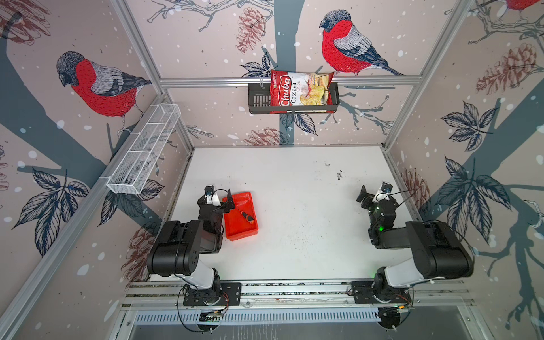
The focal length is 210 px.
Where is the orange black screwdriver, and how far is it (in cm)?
(250, 219), 90.5 cm
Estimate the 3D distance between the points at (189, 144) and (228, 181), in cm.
37.1
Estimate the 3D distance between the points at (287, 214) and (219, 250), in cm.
35.1
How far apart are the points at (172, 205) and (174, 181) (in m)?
0.15
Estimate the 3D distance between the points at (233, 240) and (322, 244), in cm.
37.9
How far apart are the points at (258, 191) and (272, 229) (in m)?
0.20
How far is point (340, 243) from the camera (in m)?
0.88
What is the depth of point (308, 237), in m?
0.88
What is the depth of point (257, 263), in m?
0.85
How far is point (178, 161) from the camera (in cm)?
118.4
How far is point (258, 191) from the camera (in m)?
1.03
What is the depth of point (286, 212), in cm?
95.7
